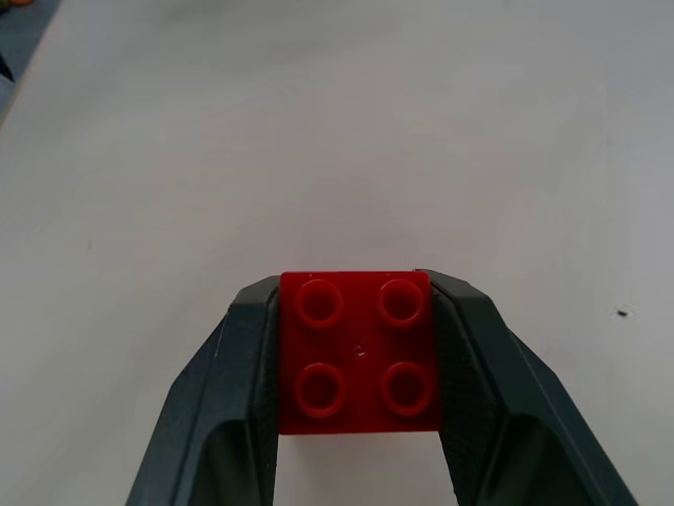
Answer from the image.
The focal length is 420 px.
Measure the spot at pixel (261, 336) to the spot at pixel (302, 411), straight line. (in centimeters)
1.9 cm

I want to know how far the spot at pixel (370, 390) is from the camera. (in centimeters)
7.8 cm

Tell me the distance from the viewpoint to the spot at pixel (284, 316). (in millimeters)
81 mm

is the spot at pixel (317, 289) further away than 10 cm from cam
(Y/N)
N

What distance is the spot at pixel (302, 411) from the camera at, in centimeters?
7.7 cm

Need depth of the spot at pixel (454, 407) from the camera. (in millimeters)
70 mm

